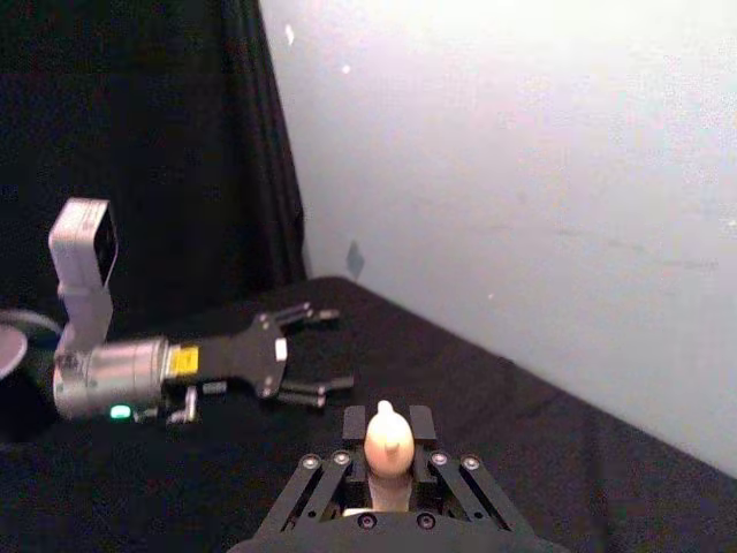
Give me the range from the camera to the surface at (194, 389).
353 mm
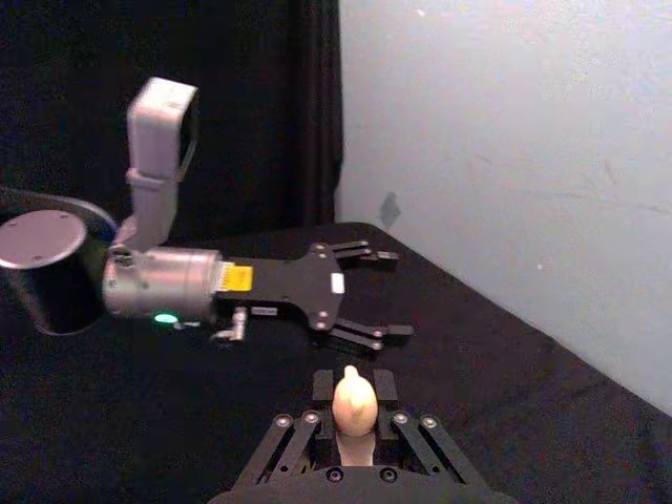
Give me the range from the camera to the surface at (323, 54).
833 mm
